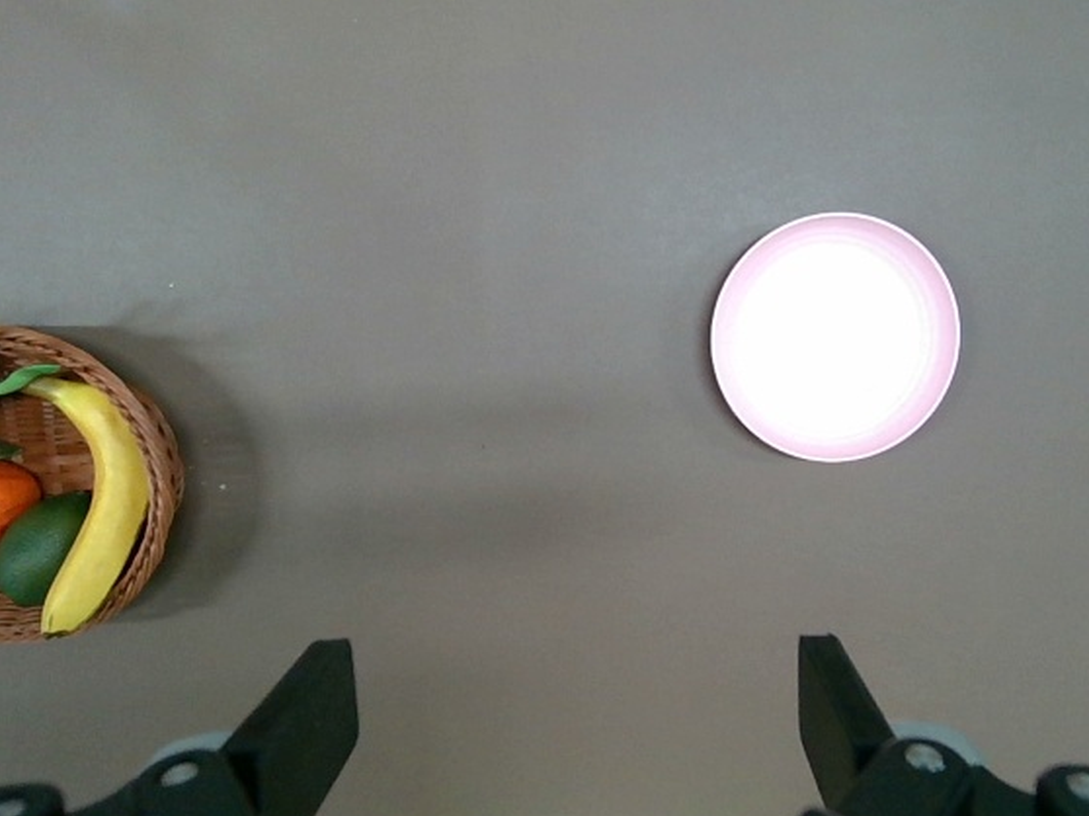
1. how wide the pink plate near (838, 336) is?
7.8 inches
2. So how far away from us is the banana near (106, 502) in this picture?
22.3 inches
